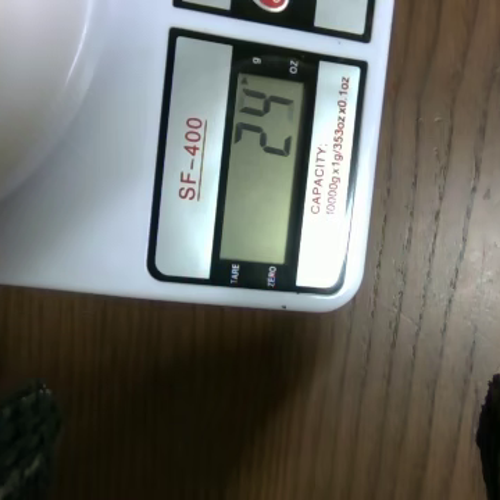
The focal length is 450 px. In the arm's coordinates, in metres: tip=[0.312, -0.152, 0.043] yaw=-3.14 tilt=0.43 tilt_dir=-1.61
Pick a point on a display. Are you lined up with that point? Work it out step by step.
Display: at (268, 97)
Going straight down, the gripper lands at: (268, 349)
Error right in the image ≈ -0.002 m
Error up in the image ≈ 0.076 m
Image right, in the arm's axes = (cos(yaw), sin(yaw)) = (cos(-3.14), sin(-3.14)) = (-1.000, -0.002)
Image up, in the arm's axes = (-sin(yaw), cos(yaw)) = (0.002, -1.000)
Move = error right × image right + error up × image up = -0.002 × (-1.000, -0.002) + 0.076 × (0.002, -1.000) = (0.002, -0.076) m
Goal = tip + move = (0.312, -0.152) + (0.002, -0.076) = (0.314, -0.228) m
Distance to move = √(0.002² + (-0.076)²) = 0.076 m
Lined up (within 0.02 m)? 0.076 ≥ 0.02, so no
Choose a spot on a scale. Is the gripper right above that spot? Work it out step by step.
Scale: at (192, 200)
Going straight down, the gripper lands at: (268, 349)
Error right in the image ≈ -0.022 m
Error up in the image ≈ 0.046 m
Image right, in the arm's axes = (cos(yaw), sin(yaw)) = (cos(-3.14), sin(-3.14)) = (-1.000, -0.002)
Image up, in the arm's axes = (-sin(yaw), cos(yaw)) = (0.002, -1.000)
Move = error right × image right + error up × image up = -0.022 × (-1.000, -0.002) + 0.046 × (0.002, -1.000) = (0.022, -0.046) m
Goal = tip + move = (0.312, -0.152) + (0.022, -0.046) = (0.334, -0.198) m
Distance to move = √(0.022² + (-0.046)²) = 0.051 m
Lined up (within 0.02 m)? 0.051 ≥ 0.02, so no
